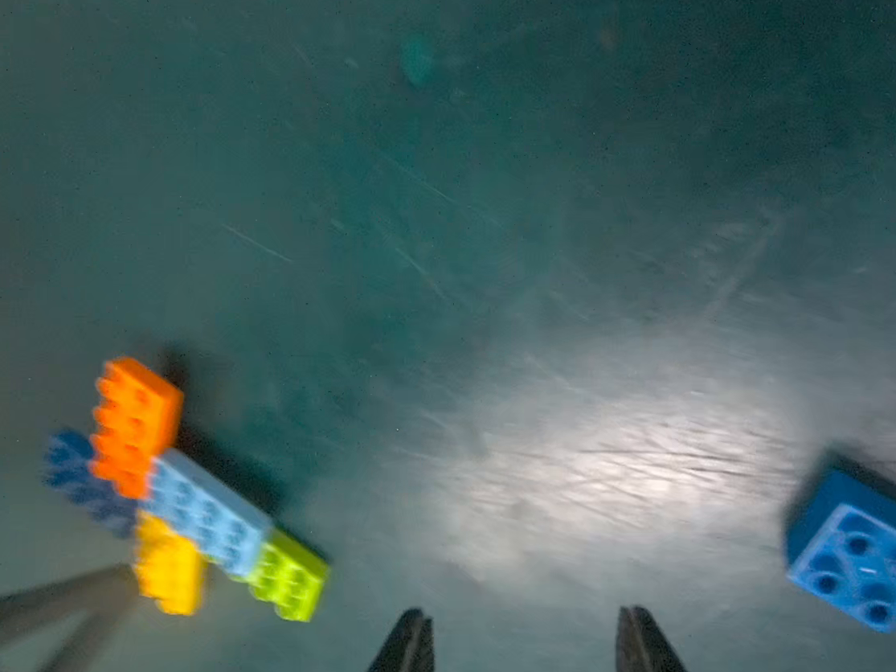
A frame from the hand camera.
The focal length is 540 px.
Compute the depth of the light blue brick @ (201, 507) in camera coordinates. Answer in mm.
I'd estimate 261 millimeters.
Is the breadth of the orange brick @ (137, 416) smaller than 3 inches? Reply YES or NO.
YES
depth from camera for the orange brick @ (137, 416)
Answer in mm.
Looks like 260 millimeters.
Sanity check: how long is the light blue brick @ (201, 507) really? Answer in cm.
around 6.6 centimeters
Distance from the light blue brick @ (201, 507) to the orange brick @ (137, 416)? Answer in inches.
It's about 2.0 inches.
